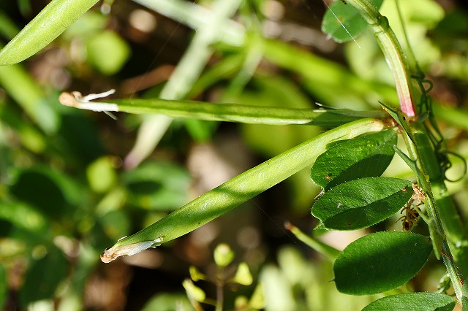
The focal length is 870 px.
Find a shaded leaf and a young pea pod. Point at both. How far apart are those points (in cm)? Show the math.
Shaded leaf: pixel (380, 262), depth ≈ 13.1 cm
Young pea pod: pixel (237, 190), depth ≈ 13.1 cm
Gap in the image plane ≈ 2.4 cm
Depth gap = 13.1 − 13.1 = 0.0 cm
Straight-line distance = √(gap in the image plane² + depth gap²) = √(2.4² + 0.0²) = 2.4 cm
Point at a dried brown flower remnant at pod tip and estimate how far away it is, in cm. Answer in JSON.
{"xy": [128, 250], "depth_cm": 12.6}
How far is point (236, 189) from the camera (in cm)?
13.1
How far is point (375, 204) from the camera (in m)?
0.13
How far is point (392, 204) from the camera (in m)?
0.13
